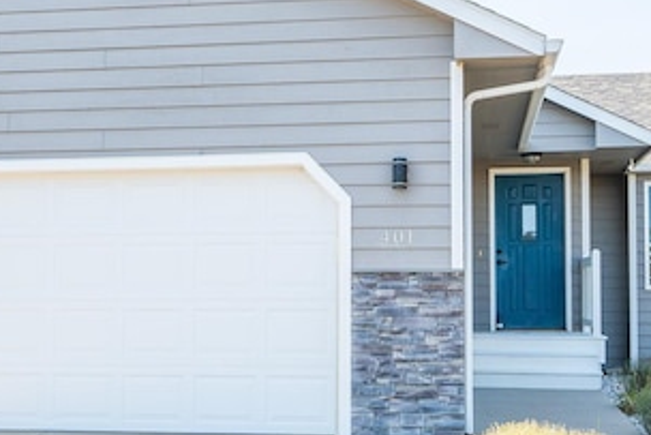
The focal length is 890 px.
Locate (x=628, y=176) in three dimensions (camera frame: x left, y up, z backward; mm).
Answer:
(-4218, 555, -12596)

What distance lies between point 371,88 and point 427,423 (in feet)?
9.06

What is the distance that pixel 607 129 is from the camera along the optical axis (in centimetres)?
1094

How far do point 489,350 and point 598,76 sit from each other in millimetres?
7106

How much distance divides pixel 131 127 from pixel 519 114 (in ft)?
13.1

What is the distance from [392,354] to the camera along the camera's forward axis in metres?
7.24

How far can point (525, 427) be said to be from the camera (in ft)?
18.2

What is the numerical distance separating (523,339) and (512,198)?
7.88 ft

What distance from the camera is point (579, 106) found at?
10929 mm

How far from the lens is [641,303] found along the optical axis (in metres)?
12.5

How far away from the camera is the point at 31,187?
7754 mm

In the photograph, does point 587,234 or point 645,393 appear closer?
point 645,393

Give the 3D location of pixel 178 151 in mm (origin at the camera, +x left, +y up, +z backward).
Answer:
(1241, 557, -7503)

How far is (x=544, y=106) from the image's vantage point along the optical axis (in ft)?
36.7

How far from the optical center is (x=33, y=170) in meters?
7.65

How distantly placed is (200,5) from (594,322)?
6177 mm

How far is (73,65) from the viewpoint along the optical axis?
25.1 feet

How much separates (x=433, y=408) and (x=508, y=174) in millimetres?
5815

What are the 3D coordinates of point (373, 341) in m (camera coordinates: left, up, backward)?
(-0.39, -1.02, -7.25)

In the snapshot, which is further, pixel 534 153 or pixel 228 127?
pixel 534 153
